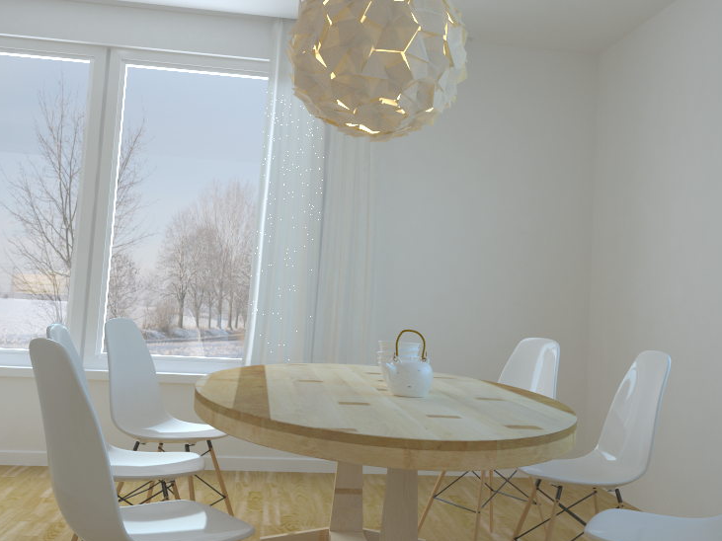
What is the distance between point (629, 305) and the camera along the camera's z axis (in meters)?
4.91

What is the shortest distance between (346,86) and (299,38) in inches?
10.4

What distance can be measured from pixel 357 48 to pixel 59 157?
3041mm

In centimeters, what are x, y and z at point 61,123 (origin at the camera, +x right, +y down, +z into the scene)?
(-178, -88, 525)

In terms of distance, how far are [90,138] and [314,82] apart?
2.74 m

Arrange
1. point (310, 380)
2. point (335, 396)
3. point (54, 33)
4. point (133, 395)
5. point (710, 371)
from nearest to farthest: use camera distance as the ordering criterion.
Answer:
point (335, 396)
point (310, 380)
point (133, 395)
point (710, 371)
point (54, 33)

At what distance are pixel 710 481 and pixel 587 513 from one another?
2.50 ft

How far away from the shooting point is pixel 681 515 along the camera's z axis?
166 inches

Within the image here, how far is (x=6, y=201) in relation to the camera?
17.1ft

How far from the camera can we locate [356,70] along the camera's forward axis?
2.78 metres

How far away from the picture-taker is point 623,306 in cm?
499

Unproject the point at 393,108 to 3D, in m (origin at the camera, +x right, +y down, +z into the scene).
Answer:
(0.11, -0.54, 2.88)

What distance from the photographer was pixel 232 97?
17.6 feet

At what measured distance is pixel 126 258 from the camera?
5.28 metres

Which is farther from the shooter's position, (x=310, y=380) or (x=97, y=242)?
(x=97, y=242)

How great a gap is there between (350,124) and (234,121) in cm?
246

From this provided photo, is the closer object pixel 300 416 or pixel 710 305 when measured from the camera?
pixel 300 416

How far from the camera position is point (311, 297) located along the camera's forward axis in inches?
204

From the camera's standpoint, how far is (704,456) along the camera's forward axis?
402 centimetres

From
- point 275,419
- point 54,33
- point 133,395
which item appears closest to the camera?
point 275,419

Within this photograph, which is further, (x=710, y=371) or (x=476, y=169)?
(x=476, y=169)

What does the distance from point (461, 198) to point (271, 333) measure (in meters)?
1.44

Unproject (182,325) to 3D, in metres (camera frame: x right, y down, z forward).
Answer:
(-1.06, 0.32, 5.30)
